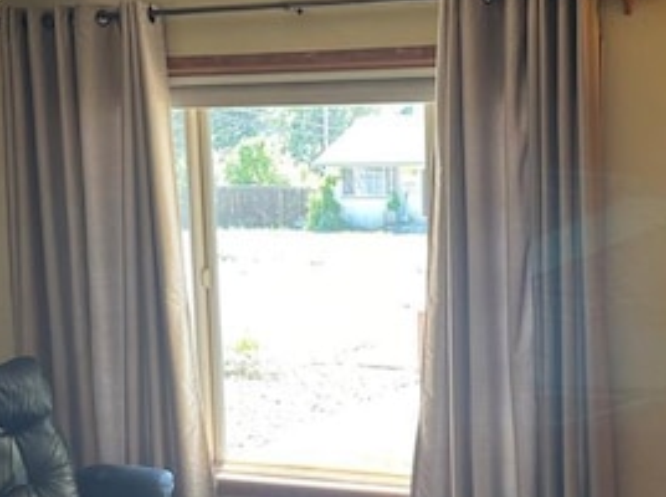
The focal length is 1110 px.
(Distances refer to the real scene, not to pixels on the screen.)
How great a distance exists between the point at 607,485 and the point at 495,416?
1.42ft

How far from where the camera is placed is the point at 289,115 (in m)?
4.17

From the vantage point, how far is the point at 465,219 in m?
3.66

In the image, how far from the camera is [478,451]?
12.0 feet

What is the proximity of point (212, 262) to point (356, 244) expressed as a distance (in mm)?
602

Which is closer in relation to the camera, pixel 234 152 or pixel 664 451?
pixel 664 451

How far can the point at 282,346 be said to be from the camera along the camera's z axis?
4.30 metres

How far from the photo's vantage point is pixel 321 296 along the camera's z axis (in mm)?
4198

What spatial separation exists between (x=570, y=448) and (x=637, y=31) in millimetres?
1353

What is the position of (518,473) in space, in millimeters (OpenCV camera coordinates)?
(613, 746, 3615)

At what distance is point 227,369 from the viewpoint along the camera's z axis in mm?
4405

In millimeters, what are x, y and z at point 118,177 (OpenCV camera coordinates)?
(-779, -254, 4253)

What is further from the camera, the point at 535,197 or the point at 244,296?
the point at 244,296

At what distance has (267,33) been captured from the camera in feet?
13.4

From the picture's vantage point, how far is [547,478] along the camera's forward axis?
3562 millimetres

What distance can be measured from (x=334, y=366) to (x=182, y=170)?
0.94 meters

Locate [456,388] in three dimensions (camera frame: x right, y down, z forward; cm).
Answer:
(41, 47, 368)

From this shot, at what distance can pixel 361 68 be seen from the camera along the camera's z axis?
3.94m

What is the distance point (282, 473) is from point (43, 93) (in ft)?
5.49

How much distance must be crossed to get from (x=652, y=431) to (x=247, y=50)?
6.44ft
